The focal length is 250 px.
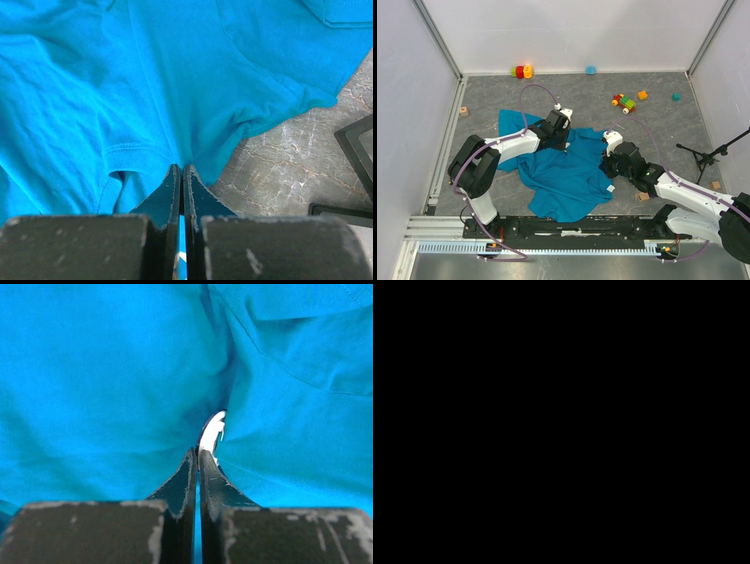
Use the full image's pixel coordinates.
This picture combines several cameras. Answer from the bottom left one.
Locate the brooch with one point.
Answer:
(211,433)

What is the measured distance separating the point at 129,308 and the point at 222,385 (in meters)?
0.073

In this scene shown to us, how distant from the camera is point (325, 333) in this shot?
0.163 meters

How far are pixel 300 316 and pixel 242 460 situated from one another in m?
0.101

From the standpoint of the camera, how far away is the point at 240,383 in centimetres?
16.0

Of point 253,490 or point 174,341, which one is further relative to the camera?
point 253,490

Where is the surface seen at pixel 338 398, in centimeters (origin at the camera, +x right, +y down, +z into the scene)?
(10.8, -1.8, 17.1)

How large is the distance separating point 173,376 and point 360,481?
15.1 cm

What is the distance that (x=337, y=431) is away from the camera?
0.567 ft

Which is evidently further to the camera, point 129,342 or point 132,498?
point 132,498

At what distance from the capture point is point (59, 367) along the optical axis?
0.513 feet

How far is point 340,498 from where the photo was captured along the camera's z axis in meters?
0.170

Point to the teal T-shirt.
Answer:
(67,371)

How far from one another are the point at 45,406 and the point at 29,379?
18 mm

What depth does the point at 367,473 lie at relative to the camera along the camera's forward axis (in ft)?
0.567

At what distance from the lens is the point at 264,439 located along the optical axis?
17.0 centimetres

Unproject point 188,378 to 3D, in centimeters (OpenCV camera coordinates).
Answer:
(0.2, -2.8, 16.0)

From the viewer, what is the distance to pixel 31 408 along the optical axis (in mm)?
160

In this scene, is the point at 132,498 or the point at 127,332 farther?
the point at 132,498
